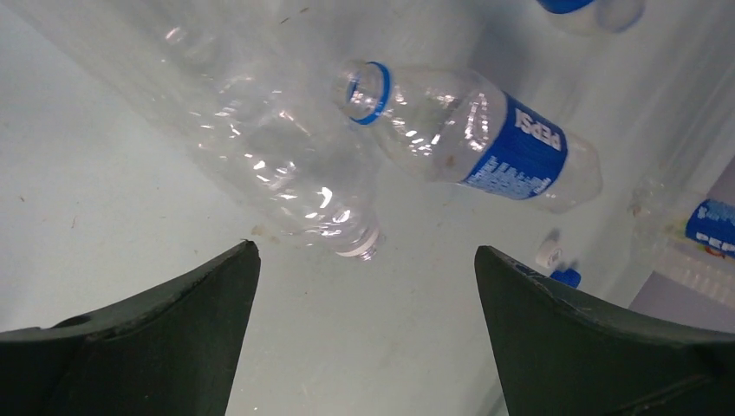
For the white cap @ <549, 253> to reach the blue label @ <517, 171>, which vertical direction in the image does it need to move? Answer in JSON. -> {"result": "up"}
Which sideways direction, as seen in the image, moves the gripper toward the blue label? Answer in JSON. -> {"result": "right"}
Can you tell me which way the gripper should slide sideways to line up with the white cap @ <549, 253>? Answer in JSON. -> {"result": "right"}
From the gripper's fingertips, is the blue-labelled bottle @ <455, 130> farther than 40 mm away in a straight line? Answer in JSON. -> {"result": true}
Relative to the camera, is the white cap @ <549, 253> closer or farther than the blue label? Answer in JSON. -> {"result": "farther"}
